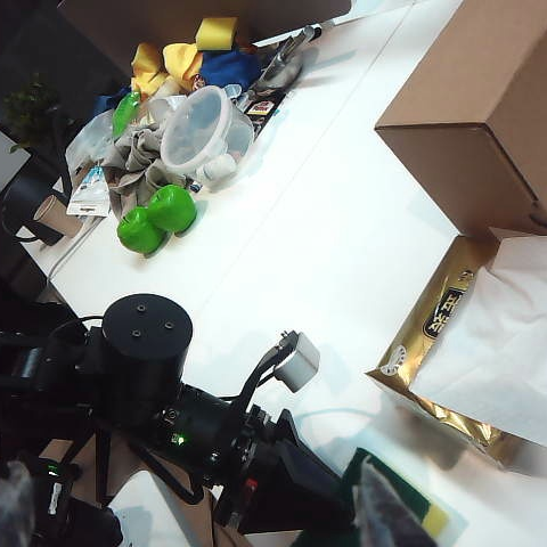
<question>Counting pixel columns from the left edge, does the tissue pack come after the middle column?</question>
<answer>yes</answer>
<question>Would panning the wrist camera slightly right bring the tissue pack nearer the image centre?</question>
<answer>yes</answer>
